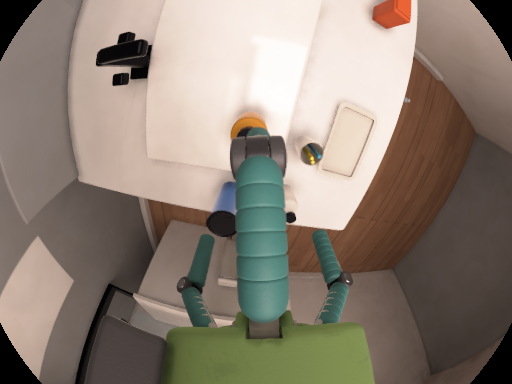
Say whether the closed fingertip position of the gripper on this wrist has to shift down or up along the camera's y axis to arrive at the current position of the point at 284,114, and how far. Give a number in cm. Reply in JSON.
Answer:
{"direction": "up", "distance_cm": 20.2}

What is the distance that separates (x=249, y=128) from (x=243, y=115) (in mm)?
78

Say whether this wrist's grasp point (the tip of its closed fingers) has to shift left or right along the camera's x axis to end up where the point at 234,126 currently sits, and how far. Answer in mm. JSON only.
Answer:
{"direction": "left", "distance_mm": 45}

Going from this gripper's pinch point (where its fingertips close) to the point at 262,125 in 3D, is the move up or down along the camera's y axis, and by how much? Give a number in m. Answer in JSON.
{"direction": "up", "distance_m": 0.139}

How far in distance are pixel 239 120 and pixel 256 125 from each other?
3.4 centimetres

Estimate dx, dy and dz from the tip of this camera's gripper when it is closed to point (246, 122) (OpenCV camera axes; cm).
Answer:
(-2.2, -14.2, 16.7)

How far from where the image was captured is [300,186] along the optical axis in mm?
523

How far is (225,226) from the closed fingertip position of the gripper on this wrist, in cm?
28.5

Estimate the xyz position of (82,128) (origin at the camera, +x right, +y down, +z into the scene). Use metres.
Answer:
(-0.651, -0.238, 0.383)

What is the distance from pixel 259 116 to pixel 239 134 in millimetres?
93

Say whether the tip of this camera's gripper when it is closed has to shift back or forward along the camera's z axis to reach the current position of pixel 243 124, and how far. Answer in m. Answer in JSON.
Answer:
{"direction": "forward", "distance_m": 0.168}

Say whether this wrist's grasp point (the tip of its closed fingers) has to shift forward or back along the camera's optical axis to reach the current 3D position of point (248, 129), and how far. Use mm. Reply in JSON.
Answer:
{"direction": "forward", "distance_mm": 150}

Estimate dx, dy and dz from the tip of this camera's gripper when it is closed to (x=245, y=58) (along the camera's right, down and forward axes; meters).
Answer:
(-0.028, -0.317, 0.179)

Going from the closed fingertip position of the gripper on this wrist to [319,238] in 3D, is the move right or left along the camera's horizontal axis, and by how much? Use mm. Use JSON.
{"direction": "right", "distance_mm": 48}

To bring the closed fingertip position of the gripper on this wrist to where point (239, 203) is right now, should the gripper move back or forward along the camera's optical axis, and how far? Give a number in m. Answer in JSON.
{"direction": "back", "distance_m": 0.088}

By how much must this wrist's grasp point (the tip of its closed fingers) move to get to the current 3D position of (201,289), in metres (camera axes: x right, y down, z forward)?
(-0.046, 0.058, -0.020)

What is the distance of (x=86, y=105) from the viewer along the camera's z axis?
0.341m

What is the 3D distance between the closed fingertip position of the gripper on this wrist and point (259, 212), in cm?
9.2

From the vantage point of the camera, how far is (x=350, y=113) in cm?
39.2

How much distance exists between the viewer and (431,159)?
1.338m
